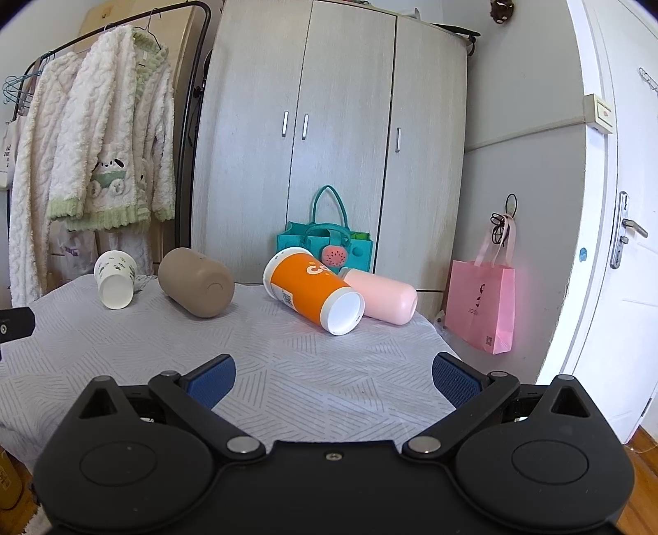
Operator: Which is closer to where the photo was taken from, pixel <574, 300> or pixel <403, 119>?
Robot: Pixel <574, 300>, I think.
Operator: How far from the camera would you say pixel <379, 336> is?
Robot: That's 391 millimeters.
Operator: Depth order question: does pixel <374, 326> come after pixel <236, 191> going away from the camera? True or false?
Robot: false
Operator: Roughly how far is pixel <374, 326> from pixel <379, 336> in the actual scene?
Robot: About 28 millimeters, straight-line.
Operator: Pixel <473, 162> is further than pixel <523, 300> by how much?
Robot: Just about 319 millimeters.
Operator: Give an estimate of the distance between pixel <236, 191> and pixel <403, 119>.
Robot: I get 702 millimeters.
